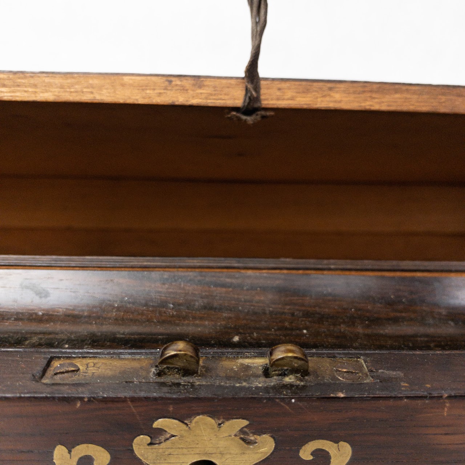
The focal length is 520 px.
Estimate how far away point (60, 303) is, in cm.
12.5
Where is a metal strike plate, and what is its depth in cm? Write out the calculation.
Pixel: (206, 372)
Edge pixels: (45, 370), (368, 375)
Size in pixels = sqrt((368 - 45)**2 + (375 - 370)**2) = 323 px
Actual size ~ 6.4 cm
Distance = focal length * actual size / size in pixels = 520 * 6.4 / 323 = 10.3 cm
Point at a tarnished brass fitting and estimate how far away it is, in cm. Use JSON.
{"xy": [287, 360], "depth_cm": 10.2}
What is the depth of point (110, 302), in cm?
12.6
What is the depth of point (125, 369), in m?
0.103
